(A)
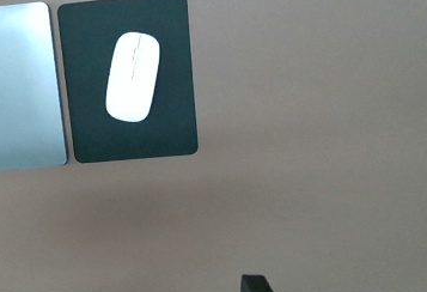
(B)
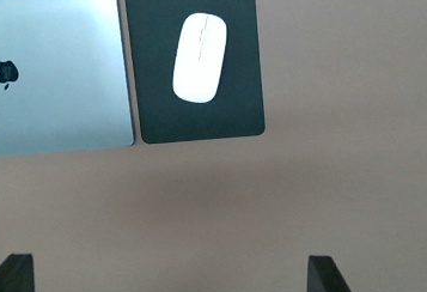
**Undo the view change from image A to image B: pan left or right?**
right

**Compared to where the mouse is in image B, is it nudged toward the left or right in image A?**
left

